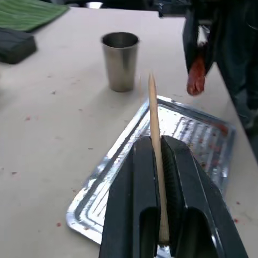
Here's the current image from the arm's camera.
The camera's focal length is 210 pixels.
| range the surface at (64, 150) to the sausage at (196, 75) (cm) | 17.9 |
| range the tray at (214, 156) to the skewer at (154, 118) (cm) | 16.1 |
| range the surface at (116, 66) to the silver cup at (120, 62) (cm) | 1.1 |
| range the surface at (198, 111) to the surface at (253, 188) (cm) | 13.0 |
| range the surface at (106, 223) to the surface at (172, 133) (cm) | 22.4 |
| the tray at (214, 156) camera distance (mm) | 244 |
